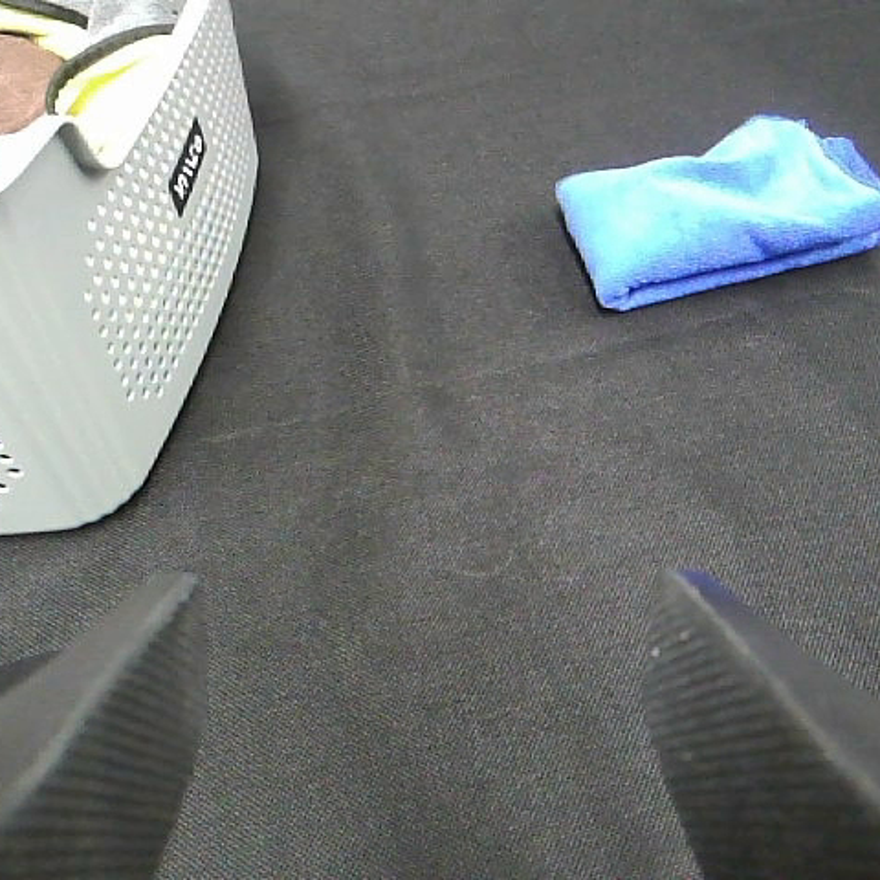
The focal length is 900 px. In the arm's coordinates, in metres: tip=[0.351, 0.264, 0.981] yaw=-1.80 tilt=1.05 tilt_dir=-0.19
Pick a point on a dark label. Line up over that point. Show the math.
Dark label: pixel (184, 178)
Going straight down, the gripper lands: below the image
Gap right in the image ≈ -0.128 m
Gap up in the image ≈ 0.322 m
Image right, in the arm's axes = (cos(yaw), sin(yaw)) = (cos(-1.80), sin(-1.80)) = (-0.227, -0.974)
Image up, in the arm's axes = (-sin(yaw), cos(yaw)) = (0.974, -0.227)
Move = gap right × image right + gap up × image up = -0.128 × (-0.227, -0.974) + 0.322 × (0.974, -0.227) = (0.343, 0.052) m
Goal = tip + move = (0.351, 0.264) + (0.343, 0.052) = (0.694, 0.316) m
Distance to move = √(0.343² + 0.052²) = 0.347 m
Lined up before moving (within 0.02 m)? 0.347 ≥ 0.02, so no
